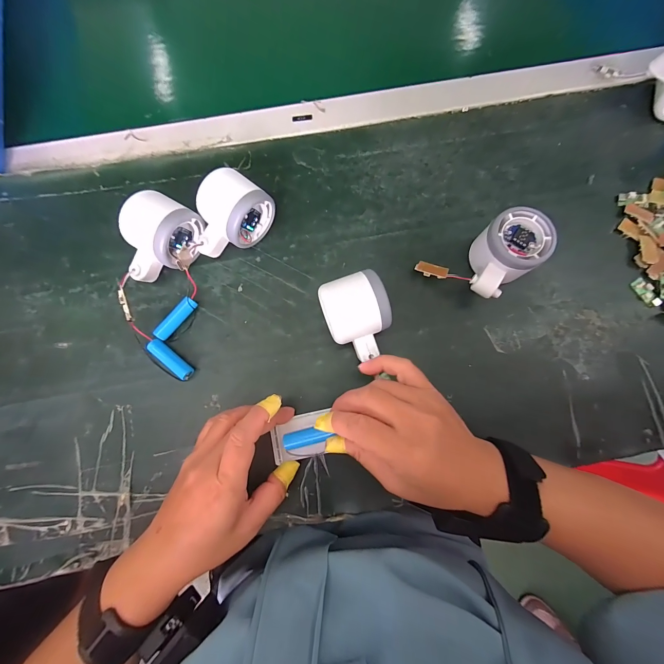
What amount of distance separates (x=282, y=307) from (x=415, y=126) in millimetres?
266

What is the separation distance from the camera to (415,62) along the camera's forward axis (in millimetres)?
711

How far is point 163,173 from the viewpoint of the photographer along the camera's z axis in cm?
33.6

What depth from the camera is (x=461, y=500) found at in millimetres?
206

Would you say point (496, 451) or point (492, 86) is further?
point (492, 86)

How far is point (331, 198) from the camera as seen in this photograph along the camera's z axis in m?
0.333

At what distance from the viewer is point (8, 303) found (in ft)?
0.994

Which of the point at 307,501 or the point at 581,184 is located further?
the point at 581,184

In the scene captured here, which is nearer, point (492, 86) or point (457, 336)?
point (457, 336)

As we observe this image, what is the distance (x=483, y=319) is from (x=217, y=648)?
0.345 metres

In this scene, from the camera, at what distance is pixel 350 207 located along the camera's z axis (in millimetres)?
330

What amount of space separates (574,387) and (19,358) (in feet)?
1.817

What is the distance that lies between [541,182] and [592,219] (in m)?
0.067

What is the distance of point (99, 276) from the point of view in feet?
1.027

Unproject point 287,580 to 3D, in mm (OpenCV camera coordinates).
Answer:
(-36, 203, 242)

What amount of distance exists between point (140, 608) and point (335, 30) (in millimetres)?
1005

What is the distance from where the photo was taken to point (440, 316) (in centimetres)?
30.8

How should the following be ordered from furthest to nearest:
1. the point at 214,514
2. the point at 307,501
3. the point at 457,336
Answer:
the point at 457,336 → the point at 307,501 → the point at 214,514

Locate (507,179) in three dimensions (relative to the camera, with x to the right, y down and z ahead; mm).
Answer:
(200, -174, 337)

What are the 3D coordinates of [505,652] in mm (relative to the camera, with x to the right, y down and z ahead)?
(112, 207, 191)

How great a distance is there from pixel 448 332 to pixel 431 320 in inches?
0.81

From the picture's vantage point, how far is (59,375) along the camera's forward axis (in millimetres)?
295

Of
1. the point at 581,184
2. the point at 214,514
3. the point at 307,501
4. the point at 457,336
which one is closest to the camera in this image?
the point at 214,514
